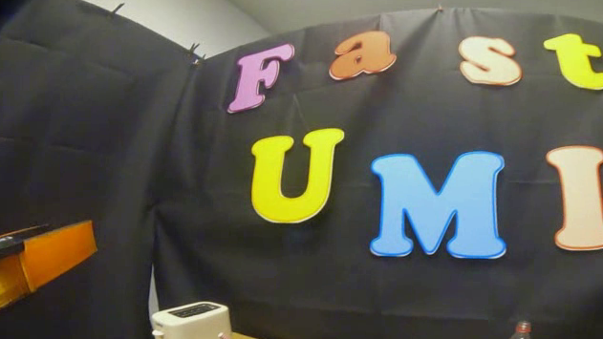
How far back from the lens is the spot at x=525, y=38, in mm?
around 702 mm
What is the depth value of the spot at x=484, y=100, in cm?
around 71.3 cm
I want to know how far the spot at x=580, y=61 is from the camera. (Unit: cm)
around 58.9 cm
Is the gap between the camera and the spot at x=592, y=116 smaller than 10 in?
no
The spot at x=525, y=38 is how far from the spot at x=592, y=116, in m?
around 0.354 m
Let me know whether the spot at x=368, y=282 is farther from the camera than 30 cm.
yes
